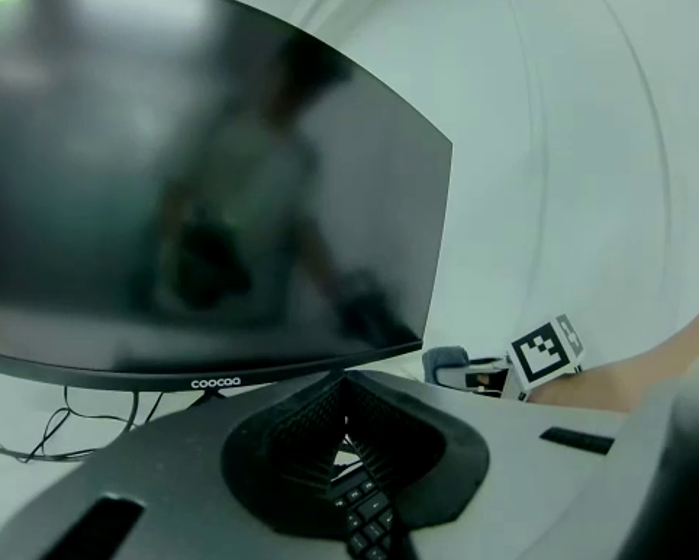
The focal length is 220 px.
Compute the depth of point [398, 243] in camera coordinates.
Relative to the camera, point [398, 243] sits at a depth of 27.5 centimetres.
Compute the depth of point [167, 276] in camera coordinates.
Relative to the camera, point [167, 276] sits at a depth of 13.4 centimetres.
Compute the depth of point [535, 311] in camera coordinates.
Relative to the camera, point [535, 311] sits at a depth of 39.8 centimetres.
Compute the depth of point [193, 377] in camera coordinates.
Relative to the camera, point [193, 377] sits at a depth of 15.5 centimetres.
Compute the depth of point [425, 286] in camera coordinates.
Relative to the camera, point [425, 286] sits at a depth of 33.1 centimetres.
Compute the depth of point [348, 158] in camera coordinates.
Relative to the camera, point [348, 158] sits at a depth of 20.7 centimetres.
